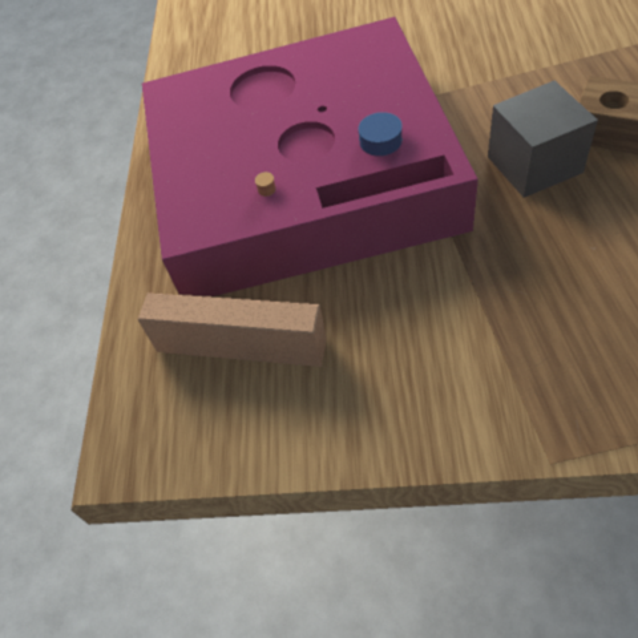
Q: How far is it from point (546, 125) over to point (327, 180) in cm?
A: 14
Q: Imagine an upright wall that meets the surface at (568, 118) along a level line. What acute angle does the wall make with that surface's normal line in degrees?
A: 0
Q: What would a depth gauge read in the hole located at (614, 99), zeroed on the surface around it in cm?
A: 1
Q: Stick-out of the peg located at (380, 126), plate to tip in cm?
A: 1
